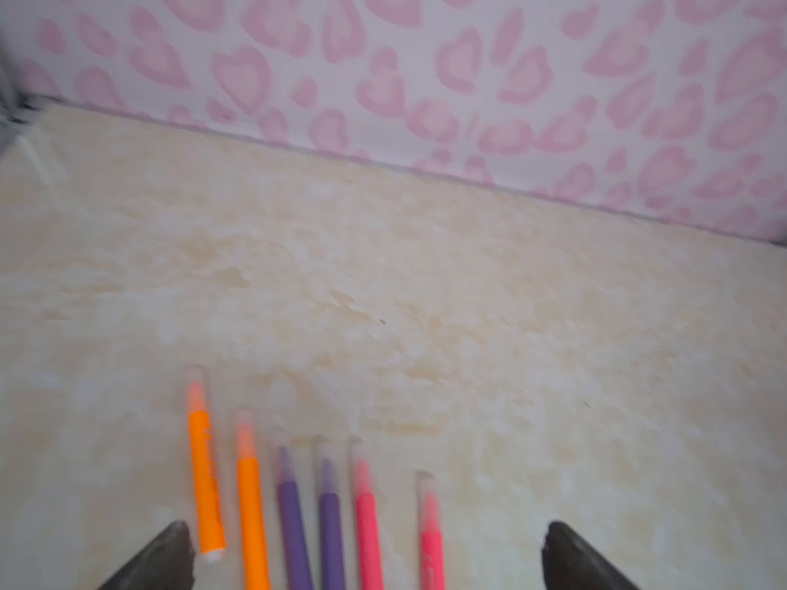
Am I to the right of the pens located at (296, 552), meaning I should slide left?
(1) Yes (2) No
1
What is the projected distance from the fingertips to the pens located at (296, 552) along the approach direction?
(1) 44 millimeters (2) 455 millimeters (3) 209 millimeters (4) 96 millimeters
4
